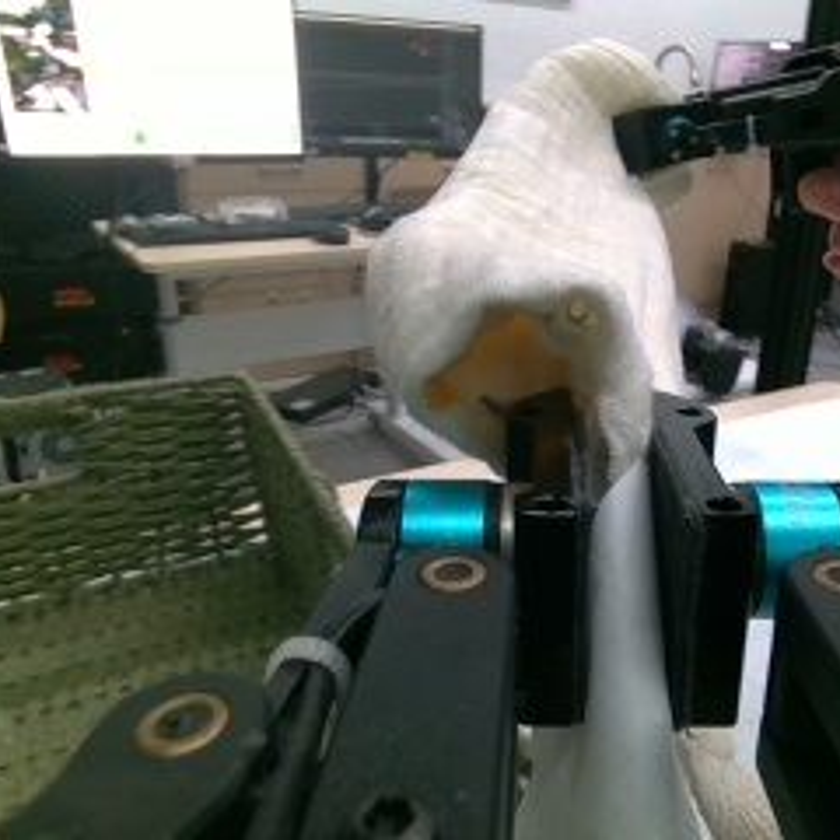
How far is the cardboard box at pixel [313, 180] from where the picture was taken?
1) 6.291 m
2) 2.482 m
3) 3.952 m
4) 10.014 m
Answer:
2
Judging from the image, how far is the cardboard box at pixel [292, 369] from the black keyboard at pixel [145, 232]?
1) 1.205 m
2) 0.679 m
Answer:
1
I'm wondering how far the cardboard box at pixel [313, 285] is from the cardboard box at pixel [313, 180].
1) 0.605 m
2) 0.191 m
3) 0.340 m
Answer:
3
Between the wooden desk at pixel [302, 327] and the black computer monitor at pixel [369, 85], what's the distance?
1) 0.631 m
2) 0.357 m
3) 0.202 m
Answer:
1
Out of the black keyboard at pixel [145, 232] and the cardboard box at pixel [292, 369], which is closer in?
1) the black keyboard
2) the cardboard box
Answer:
1
